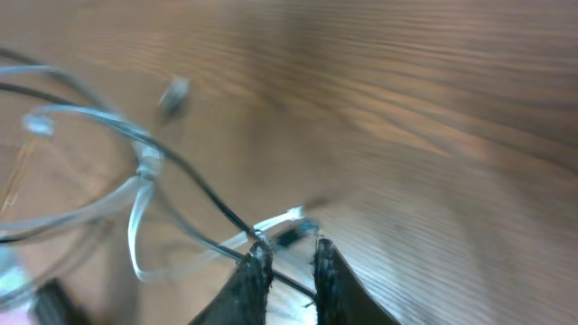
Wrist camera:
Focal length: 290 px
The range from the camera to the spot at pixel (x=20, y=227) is 64 centimeters.
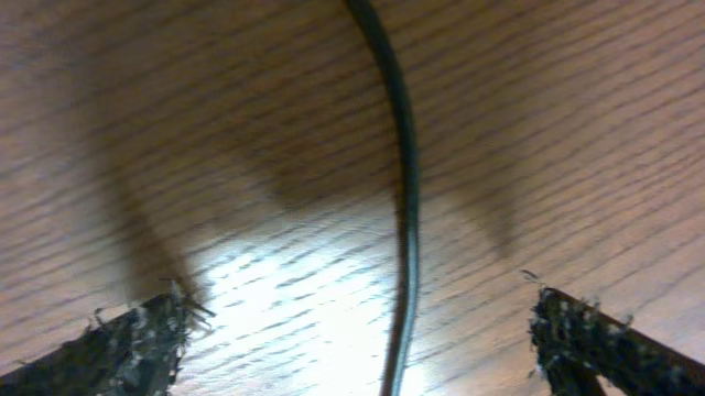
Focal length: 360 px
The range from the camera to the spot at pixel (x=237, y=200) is 9 centimeters.
